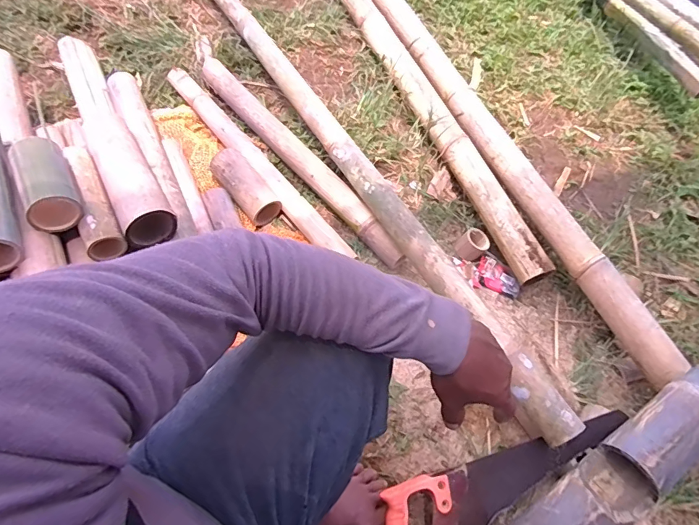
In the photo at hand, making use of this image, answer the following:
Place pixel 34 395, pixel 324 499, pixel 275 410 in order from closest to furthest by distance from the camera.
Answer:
pixel 34 395
pixel 275 410
pixel 324 499

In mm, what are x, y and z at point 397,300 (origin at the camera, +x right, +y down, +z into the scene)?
(42, 33, 374)

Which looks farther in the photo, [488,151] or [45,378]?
[488,151]

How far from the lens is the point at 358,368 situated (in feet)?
1.284

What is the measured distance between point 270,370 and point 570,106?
127.5cm

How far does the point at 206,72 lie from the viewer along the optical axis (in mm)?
1082

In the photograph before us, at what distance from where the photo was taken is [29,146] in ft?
2.221

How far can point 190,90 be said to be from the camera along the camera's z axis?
1061 mm

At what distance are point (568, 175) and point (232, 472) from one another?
3.730 feet

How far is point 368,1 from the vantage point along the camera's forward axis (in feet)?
4.118

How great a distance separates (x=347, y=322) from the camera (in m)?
0.356

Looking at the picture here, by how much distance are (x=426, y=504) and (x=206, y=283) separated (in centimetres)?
57.8

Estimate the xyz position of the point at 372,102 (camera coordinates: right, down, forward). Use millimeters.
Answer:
(59, -422, 1120)

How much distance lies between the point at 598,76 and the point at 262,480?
1487 mm

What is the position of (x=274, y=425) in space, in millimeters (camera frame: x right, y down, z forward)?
(-69, 148, 387)

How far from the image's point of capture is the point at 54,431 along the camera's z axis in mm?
164

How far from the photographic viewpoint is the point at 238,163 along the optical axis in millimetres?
914

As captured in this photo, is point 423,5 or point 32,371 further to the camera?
point 423,5

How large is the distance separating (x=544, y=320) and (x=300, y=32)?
103.3 centimetres

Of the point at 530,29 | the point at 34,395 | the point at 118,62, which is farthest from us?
the point at 530,29

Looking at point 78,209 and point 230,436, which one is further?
point 78,209

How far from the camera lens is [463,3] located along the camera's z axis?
1414mm

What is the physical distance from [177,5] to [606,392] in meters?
1.531
